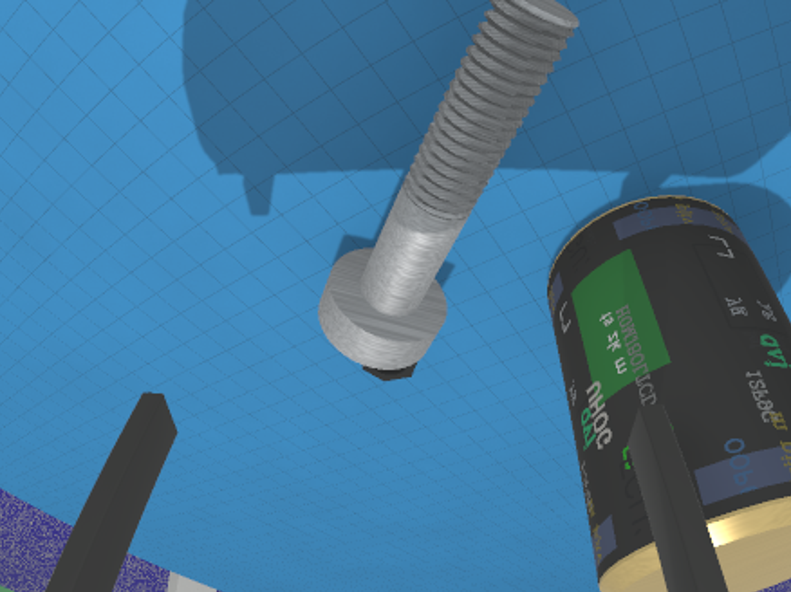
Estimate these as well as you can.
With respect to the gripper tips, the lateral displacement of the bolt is 1.0 cm to the right.
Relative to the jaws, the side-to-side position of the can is 7.3 cm to the right.
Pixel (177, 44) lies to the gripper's left.
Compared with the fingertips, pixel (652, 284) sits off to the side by 6.6 cm to the right.
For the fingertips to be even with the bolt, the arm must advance 4.4 cm.
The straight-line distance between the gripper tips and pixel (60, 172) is 13.7 cm.
